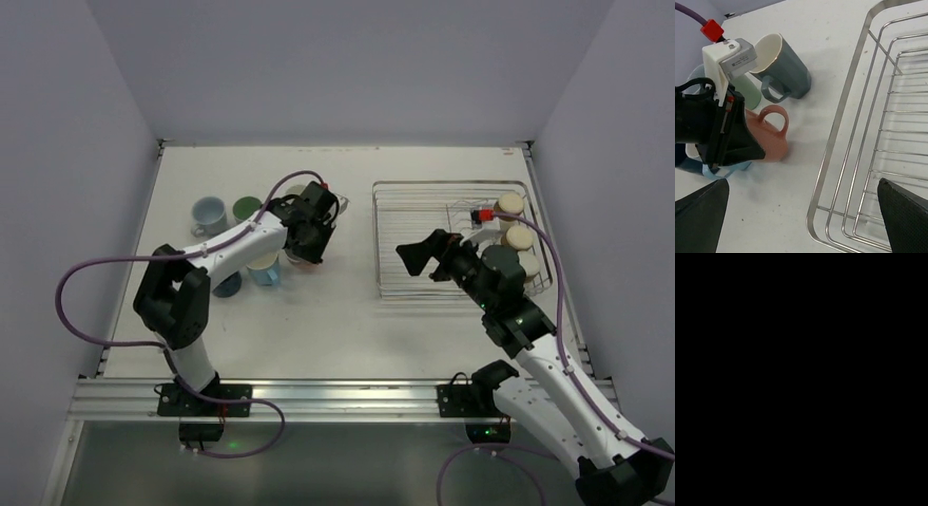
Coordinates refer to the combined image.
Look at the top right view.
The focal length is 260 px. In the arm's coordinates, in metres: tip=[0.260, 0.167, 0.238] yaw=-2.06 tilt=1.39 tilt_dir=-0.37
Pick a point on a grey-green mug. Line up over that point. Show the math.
Grey-green mug: pixel (782, 65)
Spot straight below the gripper: (903, 230)
Offset right in the image ~ -0.124 m
Offset up in the image ~ 0.261 m
Image right, in the arm's axes = (cos(yaw), sin(yaw)) = (cos(-2.06), sin(-2.06)) = (-0.470, -0.883)
Image up, in the arm's axes = (-sin(yaw), cos(yaw)) = (0.883, -0.470)
Move = offset right * image right + offset up * image up = -0.124 * (-0.470, -0.883) + 0.261 * (0.883, -0.470) = (0.289, -0.013) m
New position = tip + move = (0.260, 0.167) + (0.289, -0.013) = (0.549, 0.154) m
Distance to move = sqrt(0.289**2 + (-0.013)**2) = 0.289 m
Lined up before the move (within 0.02 m)? 0.289 >= 0.02, so no
